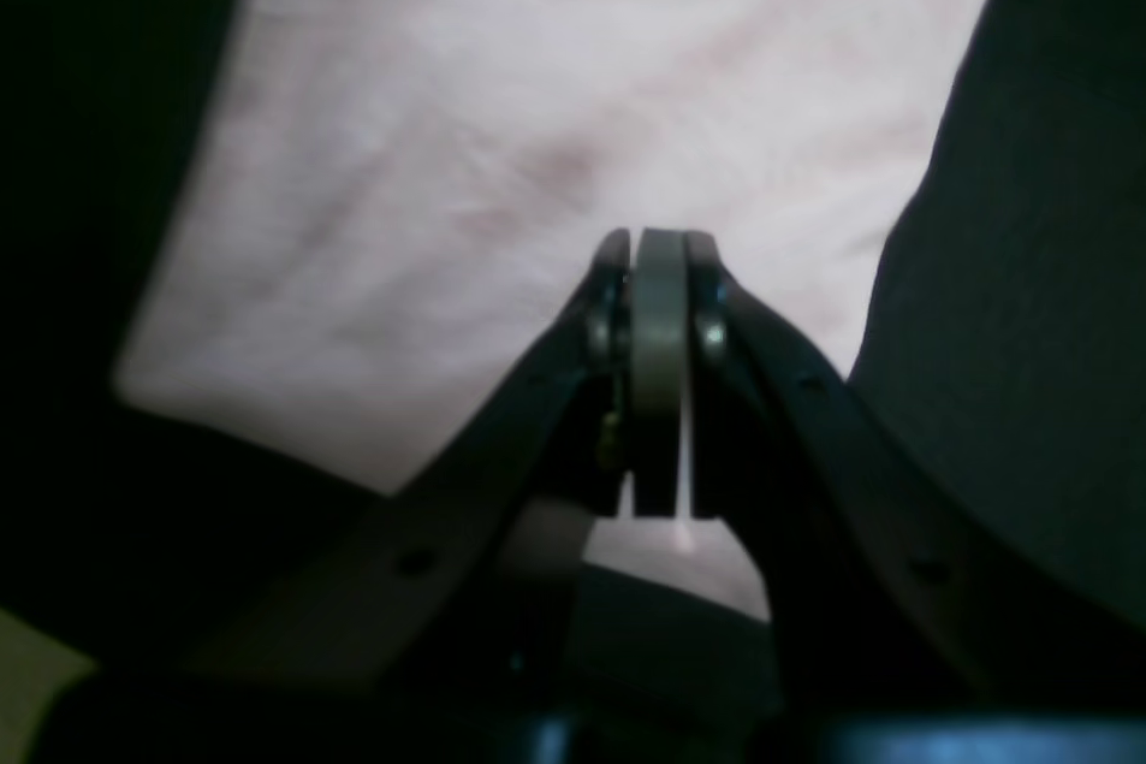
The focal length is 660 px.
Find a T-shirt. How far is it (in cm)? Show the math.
Position in the image: (573, 78)
Edge pixels: (185, 195), (909, 195)
Span in pixels = 909 - 185 = 724 px
Physical span ≈ 21.8 cm
Depth = focal length · physical span / span in pixels = 660 · 21.8 / 724 = 19.9 cm
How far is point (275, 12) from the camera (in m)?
0.204
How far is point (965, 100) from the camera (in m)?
0.192
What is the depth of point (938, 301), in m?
0.188
